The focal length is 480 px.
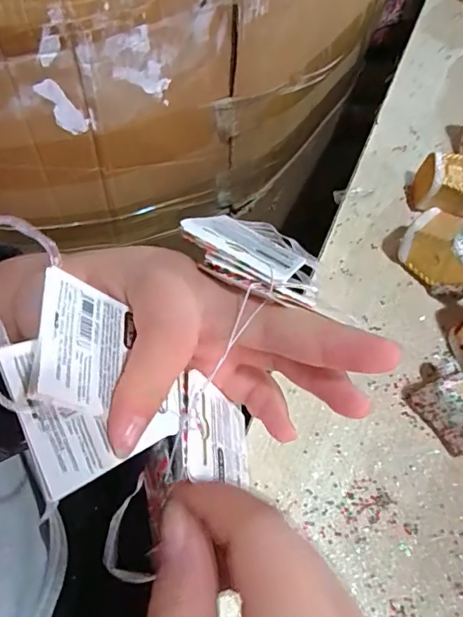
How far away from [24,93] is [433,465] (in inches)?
16.78

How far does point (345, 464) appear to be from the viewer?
363mm

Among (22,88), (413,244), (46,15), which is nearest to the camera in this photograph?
(46,15)

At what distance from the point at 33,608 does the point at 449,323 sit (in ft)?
1.32

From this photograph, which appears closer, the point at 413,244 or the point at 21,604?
the point at 21,604

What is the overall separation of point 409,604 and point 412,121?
1.590 ft

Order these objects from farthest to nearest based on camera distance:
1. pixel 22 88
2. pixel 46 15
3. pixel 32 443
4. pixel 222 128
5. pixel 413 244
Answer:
1. pixel 222 128
2. pixel 413 244
3. pixel 22 88
4. pixel 46 15
5. pixel 32 443

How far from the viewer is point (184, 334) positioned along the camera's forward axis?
159mm

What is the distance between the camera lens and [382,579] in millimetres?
331

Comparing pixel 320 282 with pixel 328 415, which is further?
pixel 320 282

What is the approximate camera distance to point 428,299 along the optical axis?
1.452 ft

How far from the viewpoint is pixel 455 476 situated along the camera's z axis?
37.2 centimetres

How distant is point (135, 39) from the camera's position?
36.7 centimetres

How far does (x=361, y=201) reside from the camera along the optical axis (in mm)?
488

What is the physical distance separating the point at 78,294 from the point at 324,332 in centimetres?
8.3

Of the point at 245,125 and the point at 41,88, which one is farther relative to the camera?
the point at 245,125

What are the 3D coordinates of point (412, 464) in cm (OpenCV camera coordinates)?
(13.9, 12.0, 37.1)

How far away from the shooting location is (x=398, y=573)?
0.34m

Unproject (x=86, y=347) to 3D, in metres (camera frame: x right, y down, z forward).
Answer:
(-0.047, 0.013, 0.155)

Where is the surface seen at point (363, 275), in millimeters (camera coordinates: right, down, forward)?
(122, -30, 447)

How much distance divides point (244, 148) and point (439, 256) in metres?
0.24

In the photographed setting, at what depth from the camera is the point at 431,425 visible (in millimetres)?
386

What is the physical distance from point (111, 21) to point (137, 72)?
48 millimetres
